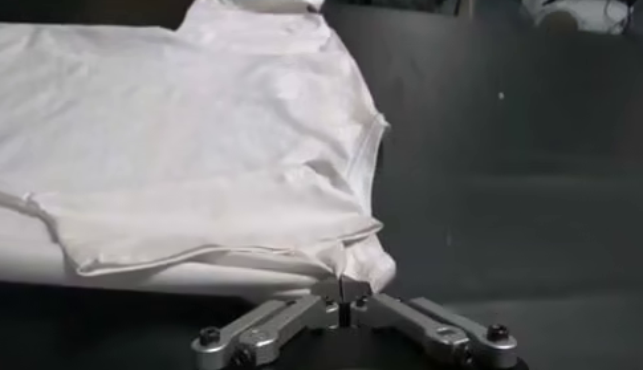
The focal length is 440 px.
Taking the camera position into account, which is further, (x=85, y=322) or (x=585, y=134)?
(x=585, y=134)

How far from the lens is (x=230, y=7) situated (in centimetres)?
51.3

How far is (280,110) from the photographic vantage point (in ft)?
1.161

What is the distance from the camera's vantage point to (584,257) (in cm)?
30.5

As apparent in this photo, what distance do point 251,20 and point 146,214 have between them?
0.309 metres

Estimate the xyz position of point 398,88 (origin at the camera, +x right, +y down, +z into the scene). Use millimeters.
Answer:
(80, -101, 458)

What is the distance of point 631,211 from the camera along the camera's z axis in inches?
13.49

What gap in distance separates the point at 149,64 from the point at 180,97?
0.073 m

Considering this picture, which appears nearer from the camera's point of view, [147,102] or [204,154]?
[204,154]

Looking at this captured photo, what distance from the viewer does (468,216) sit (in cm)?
32.8

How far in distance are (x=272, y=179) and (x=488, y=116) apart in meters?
0.251

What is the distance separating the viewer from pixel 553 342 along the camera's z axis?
10.08 inches

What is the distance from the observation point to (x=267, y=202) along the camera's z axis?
0.277m

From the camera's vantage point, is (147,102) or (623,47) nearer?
(147,102)

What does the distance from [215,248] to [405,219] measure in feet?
0.465

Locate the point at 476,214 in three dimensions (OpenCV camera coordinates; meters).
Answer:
(0.117, 0.022, 0.329)

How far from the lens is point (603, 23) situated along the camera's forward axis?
2309mm
